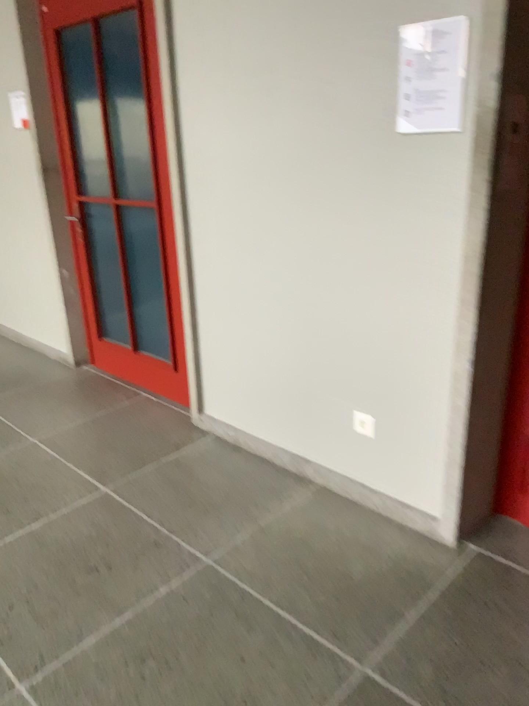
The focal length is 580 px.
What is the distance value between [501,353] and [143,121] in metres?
2.00

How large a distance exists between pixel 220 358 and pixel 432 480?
3.85 ft

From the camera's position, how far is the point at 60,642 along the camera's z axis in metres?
1.76

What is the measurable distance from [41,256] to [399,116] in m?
2.88

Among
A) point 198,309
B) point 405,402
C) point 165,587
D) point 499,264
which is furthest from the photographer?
point 198,309

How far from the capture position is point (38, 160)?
3.63m

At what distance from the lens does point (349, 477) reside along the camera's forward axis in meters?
2.42

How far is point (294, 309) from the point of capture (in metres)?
2.40

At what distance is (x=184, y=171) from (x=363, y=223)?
0.99 m

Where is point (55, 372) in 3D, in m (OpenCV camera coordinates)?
(-1.38, 0.18, 3.87)

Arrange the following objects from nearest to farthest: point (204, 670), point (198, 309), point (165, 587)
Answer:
1. point (204, 670)
2. point (165, 587)
3. point (198, 309)

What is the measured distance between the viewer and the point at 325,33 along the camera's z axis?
1949 millimetres

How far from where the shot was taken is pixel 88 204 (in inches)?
136

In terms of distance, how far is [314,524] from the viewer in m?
2.27

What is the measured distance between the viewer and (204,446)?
2.86 m

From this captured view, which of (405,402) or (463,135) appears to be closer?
(463,135)

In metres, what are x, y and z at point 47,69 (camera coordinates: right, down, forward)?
(-1.20, -1.53, 3.24)

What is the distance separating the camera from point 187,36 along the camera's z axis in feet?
7.87

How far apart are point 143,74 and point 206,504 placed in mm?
1971

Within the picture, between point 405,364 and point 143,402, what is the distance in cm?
175

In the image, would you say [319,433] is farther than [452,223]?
Yes

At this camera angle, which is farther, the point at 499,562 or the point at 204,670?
the point at 499,562

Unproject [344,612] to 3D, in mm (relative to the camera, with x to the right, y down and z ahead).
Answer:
(255, 840, 1837)
